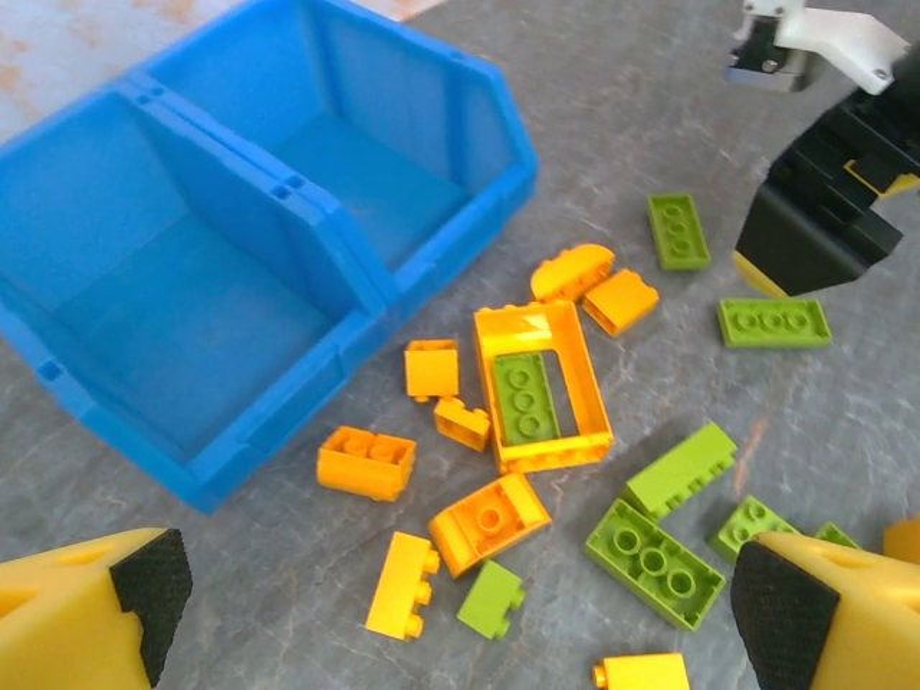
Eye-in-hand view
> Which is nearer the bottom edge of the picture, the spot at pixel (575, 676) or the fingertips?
the spot at pixel (575, 676)
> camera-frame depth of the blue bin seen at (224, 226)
41.6 centimetres
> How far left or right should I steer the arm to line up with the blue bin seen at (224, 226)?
17.5 centimetres left
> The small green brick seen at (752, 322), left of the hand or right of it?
right
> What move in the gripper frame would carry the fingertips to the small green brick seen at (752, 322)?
19.2 centimetres right, 7.5 centimetres down, 27.4 centimetres forward
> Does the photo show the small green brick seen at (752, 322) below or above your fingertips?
above
